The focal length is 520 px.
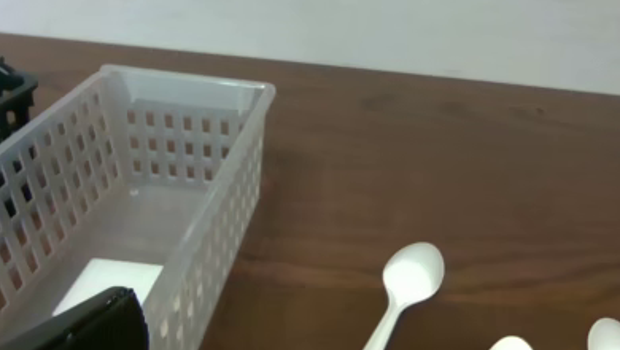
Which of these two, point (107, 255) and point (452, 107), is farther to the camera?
point (452, 107)

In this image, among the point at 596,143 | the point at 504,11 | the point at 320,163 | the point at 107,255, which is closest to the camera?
the point at 107,255

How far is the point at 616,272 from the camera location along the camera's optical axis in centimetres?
34.2

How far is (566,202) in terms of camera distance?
40.7cm

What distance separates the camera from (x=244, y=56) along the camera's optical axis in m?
0.62

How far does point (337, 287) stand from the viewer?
330 millimetres

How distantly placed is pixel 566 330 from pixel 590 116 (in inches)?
12.73

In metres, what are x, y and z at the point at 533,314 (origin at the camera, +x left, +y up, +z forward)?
(-0.139, -0.087, 0.312)

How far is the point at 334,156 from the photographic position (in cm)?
45.4

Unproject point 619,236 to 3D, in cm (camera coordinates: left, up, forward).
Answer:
(-23.8, -4.8, 37.4)

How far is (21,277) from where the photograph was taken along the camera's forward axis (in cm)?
31.5

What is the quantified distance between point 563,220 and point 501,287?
0.329 ft

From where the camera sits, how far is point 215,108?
360 mm

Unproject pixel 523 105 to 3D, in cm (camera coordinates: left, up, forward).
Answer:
(-23.9, 7.7, 54.9)

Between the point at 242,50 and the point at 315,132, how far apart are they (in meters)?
0.19

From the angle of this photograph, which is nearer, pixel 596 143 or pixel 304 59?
pixel 596 143

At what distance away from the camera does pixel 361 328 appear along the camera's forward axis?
30.5 centimetres

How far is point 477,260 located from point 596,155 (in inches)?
8.50

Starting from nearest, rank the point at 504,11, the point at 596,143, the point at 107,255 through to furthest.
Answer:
the point at 107,255 → the point at 596,143 → the point at 504,11

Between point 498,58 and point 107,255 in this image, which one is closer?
point 107,255

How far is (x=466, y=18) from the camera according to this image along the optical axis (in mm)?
558

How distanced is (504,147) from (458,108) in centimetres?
8.1

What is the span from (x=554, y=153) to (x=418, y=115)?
13.8 centimetres
